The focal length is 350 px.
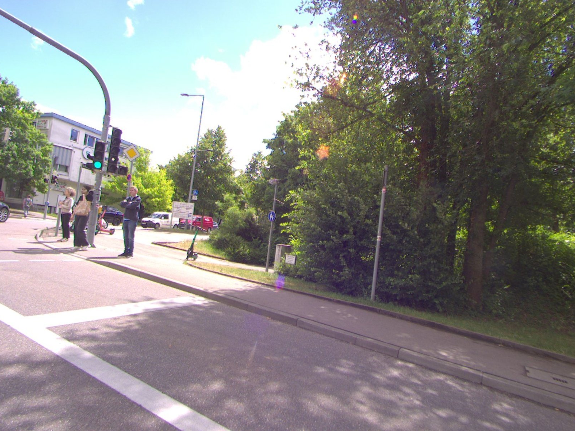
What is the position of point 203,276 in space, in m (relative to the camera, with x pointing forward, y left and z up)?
(8.64, 2.06, -1.43)

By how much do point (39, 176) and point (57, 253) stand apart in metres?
29.6

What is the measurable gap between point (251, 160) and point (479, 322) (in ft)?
104

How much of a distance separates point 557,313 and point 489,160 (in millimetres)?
4629

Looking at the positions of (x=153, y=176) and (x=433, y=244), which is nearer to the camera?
(x=433, y=244)

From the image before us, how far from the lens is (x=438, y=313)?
7980 mm

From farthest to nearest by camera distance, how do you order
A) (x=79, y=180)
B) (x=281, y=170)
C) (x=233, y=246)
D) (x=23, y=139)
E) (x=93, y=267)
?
1. (x=79, y=180)
2. (x=23, y=139)
3. (x=281, y=170)
4. (x=233, y=246)
5. (x=93, y=267)

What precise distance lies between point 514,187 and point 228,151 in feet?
77.3

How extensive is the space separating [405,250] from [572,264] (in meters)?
6.20

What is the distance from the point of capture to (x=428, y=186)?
839 centimetres

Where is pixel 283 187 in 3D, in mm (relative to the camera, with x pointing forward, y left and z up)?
(24217, 287, 1822)

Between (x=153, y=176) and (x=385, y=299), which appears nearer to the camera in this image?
(x=385, y=299)

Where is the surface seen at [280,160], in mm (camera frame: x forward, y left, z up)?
(25329, 507, 3783)

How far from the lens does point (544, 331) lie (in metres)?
8.08

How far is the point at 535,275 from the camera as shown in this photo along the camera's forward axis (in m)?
10.7

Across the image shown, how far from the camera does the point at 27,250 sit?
9126 mm

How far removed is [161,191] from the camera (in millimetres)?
45894

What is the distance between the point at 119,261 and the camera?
29.3 feet

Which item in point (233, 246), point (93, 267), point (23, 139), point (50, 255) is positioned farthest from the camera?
point (23, 139)

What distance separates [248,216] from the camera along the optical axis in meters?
21.9

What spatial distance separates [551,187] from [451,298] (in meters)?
4.36

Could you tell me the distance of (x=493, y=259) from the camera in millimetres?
9523

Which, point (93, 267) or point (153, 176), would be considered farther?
point (153, 176)
